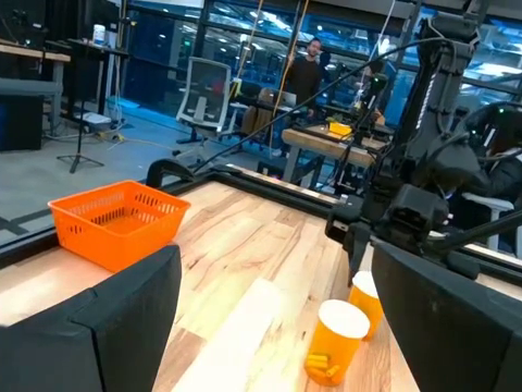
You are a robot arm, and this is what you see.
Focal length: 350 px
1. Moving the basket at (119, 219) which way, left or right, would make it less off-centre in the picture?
right
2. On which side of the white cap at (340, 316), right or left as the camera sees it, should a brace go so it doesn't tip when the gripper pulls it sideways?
left
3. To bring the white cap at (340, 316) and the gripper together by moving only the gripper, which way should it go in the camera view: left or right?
right
